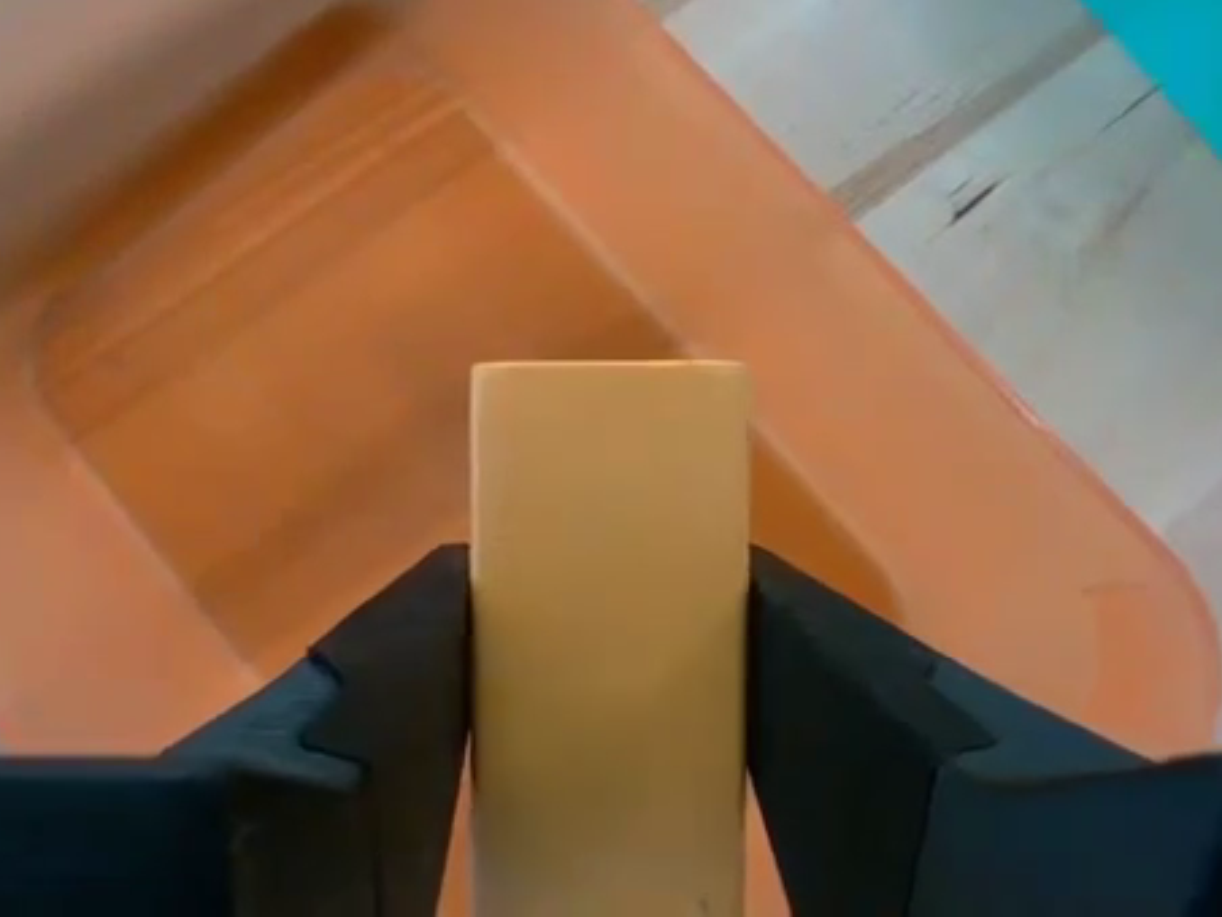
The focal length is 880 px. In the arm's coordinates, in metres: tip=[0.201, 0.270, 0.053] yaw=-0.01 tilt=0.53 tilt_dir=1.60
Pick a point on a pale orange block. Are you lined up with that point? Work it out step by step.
Pale orange block: at (612, 566)
Spot straight below the gripper: (605, 590)
Error right in the image ≈ 0.000 m
Error up in the image ≈ 0.002 m
Image right, in the arm's axes = (cos(yaw), sin(yaw)) = (cos(-0.01), sin(-0.01)) = (1.000, -0.010)
Image up, in the arm's axes = (-sin(yaw), cos(yaw)) = (0.010, 1.000)
Move = error right × image right + error up × image up = 0.000 × (1.000, -0.010) + 0.002 × (0.010, 1.000) = (0.000, 0.002) m
New position = tip + move = (0.201, 0.270) + (0.000, 0.002) = (0.201, 0.272) m
Length of the move = √(0.000² + 0.002²) = 0.002 m
Lined up (within 0.02 m)? 0.002 < 0.02, so yes
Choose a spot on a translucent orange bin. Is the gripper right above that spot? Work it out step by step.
Translucent orange bin: at (196, 296)
Spot straight below the gripper: (605, 590)
Error right in the image ≈ -0.081 m
Error up in the image ≈ 0.060 m
Image right, in the arm's axes = (cos(yaw), sin(yaw)) = (cos(-0.01), sin(-0.01)) = (1.000, -0.010)
Image up, in the arm's axes = (-sin(yaw), cos(yaw)) = (0.010, 1.000)
Move = error right × image right + error up × image up = -0.081 × (1.000, -0.010) + 0.060 × (0.010, 1.000) = (-0.080, 0.061) m
New position = tip + move = (0.201, 0.270) + (-0.080, 0.061) = (0.121, 0.331) m
Length of the move = √((-0.080)² + 0.061²) = 0.101 m
Lined up (within 0.02 m)? 0.101 ≥ 0.02, so no
